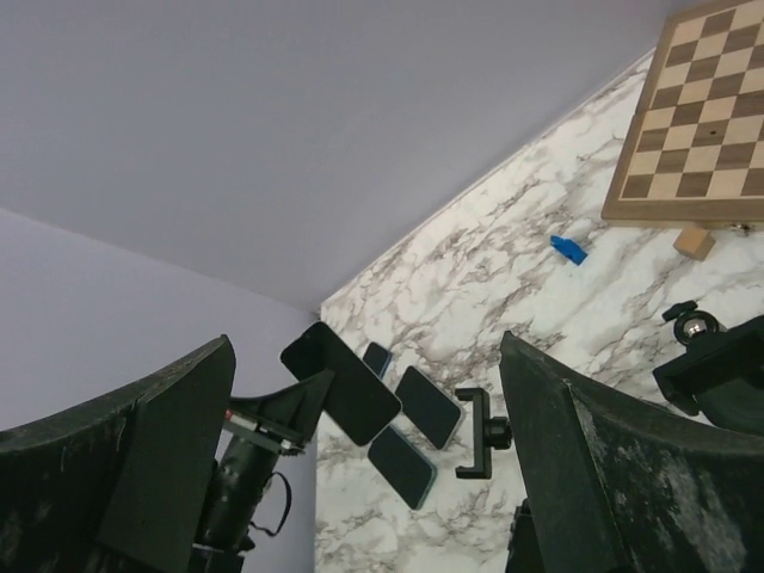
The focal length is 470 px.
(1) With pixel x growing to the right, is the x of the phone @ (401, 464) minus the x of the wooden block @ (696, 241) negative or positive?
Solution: negative
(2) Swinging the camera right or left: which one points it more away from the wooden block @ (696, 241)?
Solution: left
